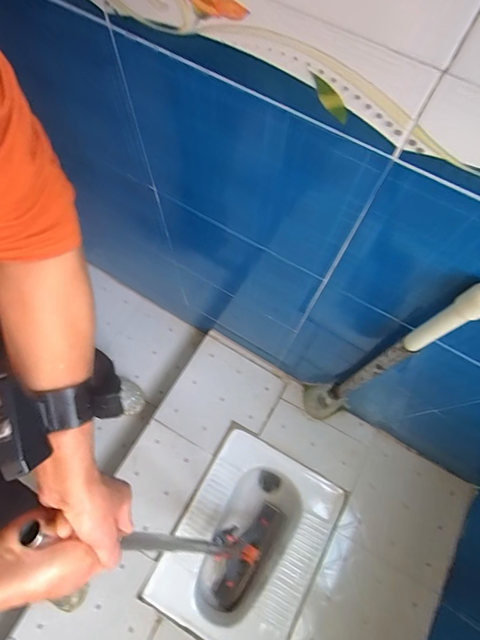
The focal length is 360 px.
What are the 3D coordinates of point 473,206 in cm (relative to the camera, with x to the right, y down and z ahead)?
(22.0, -10.7, 33.6)

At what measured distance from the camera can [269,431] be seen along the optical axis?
1098mm

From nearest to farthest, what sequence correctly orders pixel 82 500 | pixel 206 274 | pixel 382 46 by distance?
1. pixel 382 46
2. pixel 82 500
3. pixel 206 274

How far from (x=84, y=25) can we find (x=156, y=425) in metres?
0.927

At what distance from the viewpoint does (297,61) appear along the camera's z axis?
0.313m

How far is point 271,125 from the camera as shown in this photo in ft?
1.259

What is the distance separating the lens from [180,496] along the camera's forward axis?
1.016m

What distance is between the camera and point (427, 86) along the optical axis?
0.905 feet

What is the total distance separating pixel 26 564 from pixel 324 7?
0.480 m

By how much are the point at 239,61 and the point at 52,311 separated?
11.35 inches

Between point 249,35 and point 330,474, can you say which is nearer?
point 249,35

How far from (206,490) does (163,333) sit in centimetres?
56.0

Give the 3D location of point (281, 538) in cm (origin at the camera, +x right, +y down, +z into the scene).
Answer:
(12.3, 65.6, 106.6)

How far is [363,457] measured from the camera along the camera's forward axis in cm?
109.6

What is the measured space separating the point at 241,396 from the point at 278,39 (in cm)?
95.4

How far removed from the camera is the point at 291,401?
113.4cm

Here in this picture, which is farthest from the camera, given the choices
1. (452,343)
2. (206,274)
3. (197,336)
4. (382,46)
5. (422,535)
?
(197,336)

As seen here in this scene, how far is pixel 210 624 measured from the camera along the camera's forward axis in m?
0.917

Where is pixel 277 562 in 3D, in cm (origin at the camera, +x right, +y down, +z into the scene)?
(10.4, 68.3, 99.6)

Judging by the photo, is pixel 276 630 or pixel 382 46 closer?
pixel 382 46

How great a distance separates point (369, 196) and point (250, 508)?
1056mm

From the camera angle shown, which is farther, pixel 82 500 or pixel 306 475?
pixel 306 475

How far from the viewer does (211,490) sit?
1.025 metres
